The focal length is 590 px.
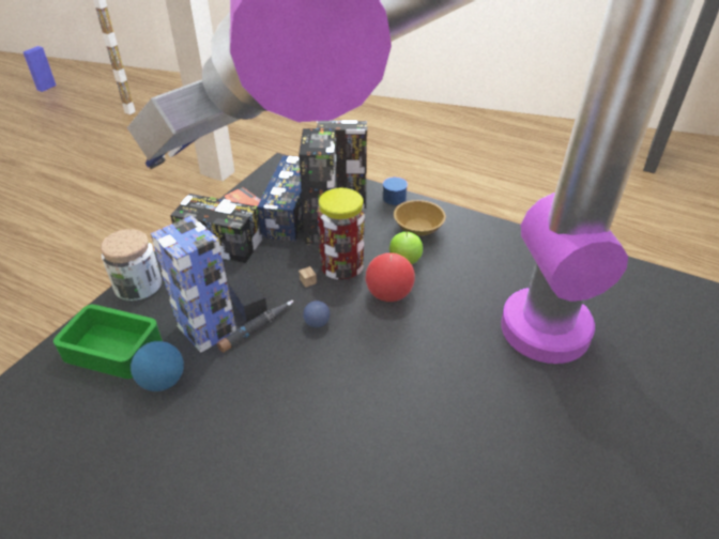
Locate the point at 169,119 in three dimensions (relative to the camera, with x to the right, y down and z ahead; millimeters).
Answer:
(-152, -120, 474)

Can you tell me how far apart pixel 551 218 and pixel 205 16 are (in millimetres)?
1890

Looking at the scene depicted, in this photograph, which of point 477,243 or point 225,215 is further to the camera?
point 477,243

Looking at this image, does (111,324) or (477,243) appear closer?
(111,324)

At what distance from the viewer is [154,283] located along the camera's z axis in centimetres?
100.2

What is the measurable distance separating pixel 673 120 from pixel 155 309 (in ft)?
7.974

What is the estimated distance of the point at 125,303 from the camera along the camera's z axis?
0.998m

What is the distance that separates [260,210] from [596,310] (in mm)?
617

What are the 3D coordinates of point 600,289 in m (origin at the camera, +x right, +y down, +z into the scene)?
(0.338, 0.028, 0.817)

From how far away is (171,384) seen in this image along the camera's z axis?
842mm

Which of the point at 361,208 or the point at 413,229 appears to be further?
the point at 413,229

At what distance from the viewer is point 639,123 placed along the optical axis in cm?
66.5

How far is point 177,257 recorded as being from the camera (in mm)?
794

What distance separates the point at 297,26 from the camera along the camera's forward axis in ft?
1.259

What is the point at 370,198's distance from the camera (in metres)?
1.232

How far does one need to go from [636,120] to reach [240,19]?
1.585ft

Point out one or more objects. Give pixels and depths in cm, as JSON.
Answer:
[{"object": "jar", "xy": [131, 264], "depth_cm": 94.9}, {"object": "box", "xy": [282, 202], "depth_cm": 109.2}, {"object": "ball", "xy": [316, 313], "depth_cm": 92.9}]

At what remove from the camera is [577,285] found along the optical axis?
80.4 centimetres
